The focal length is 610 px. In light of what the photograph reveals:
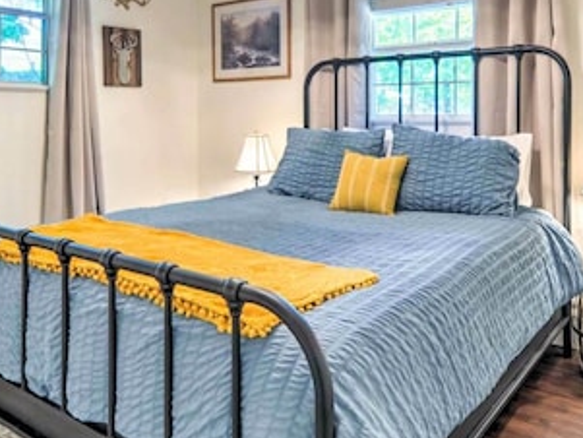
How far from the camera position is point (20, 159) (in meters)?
3.28

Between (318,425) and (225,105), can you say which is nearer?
(318,425)

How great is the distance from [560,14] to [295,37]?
5.10 feet

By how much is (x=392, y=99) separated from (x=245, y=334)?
8.60 feet

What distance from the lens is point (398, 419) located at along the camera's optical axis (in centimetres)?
130

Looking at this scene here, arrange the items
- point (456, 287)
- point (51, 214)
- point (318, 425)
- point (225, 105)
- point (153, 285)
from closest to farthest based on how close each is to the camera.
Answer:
point (318, 425)
point (153, 285)
point (456, 287)
point (51, 214)
point (225, 105)

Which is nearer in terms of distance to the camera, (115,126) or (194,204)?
(194,204)

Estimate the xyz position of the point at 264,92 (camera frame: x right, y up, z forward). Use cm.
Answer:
(-20, 87, 408)

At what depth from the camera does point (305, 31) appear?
12.5 ft

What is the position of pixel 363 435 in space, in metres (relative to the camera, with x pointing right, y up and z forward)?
(0.12, -0.38, 1.16)

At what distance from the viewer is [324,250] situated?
2.02 metres

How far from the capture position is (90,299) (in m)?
1.60

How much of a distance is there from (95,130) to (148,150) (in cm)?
67

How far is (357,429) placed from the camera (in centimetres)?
116

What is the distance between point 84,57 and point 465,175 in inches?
85.0

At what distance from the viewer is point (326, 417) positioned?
1.12 metres

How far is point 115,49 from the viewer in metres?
3.75

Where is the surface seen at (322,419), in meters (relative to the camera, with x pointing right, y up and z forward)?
(0.05, -0.35, 1.12)

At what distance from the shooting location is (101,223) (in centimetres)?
217

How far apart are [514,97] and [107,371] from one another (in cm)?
243

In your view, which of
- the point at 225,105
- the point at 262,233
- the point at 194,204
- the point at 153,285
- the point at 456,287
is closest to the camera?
the point at 153,285

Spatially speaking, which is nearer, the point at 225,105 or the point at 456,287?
the point at 456,287

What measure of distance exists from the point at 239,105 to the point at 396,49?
1187 millimetres
